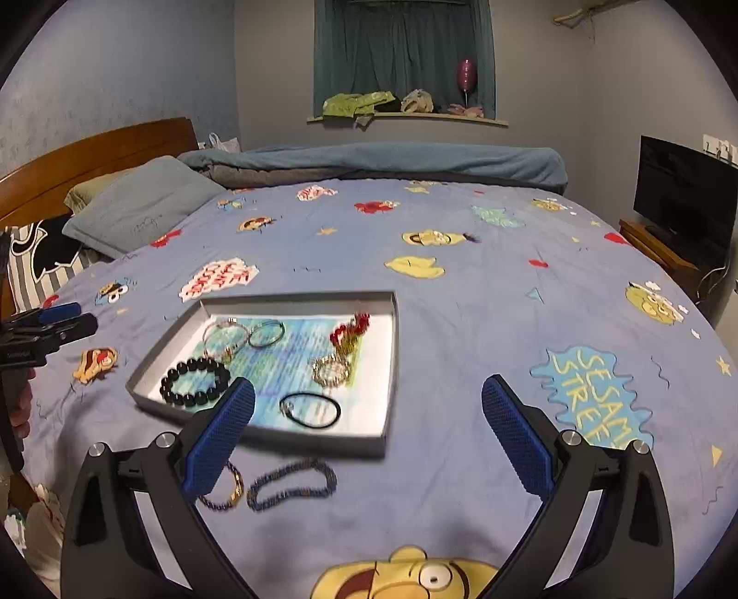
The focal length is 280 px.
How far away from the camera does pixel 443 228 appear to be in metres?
0.602

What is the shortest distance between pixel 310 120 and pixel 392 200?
1697mm

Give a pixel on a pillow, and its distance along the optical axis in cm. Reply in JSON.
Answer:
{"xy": [138, 209], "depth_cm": 73.4}

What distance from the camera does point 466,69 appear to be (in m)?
1.782

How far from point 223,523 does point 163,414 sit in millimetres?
138

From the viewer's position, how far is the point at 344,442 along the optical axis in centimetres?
18.6

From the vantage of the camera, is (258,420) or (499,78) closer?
(258,420)

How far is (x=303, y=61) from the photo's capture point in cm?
163.9

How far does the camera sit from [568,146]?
1.650 meters

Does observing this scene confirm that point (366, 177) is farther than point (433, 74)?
No

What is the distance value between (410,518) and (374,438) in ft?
0.209

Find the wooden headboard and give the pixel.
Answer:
[92,152]

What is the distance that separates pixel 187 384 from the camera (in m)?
0.274

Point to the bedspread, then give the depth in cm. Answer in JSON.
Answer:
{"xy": [461, 285], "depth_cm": 39.8}

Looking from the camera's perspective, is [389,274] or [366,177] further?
[366,177]

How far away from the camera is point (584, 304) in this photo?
328mm

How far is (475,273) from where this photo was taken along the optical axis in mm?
426

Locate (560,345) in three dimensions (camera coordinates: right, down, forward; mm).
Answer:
(227, 50, 271)

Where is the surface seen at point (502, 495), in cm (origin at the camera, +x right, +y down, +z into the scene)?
(10.1, 14.1, 15.4)

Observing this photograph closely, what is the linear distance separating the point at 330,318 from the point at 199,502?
10.29 inches

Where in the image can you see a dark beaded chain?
(291, 484)

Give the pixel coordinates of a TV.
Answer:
(682, 202)

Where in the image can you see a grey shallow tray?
(389,364)
